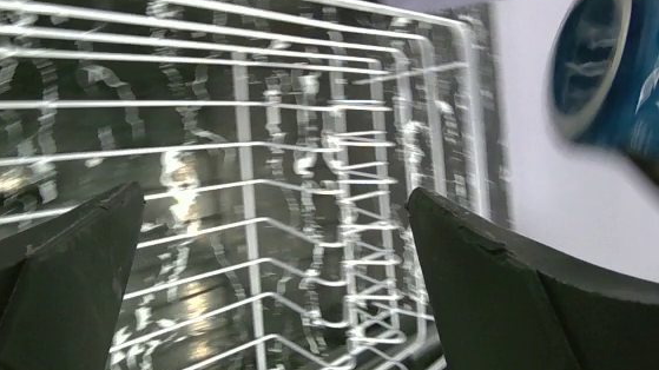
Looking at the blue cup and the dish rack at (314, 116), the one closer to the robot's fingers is the blue cup.
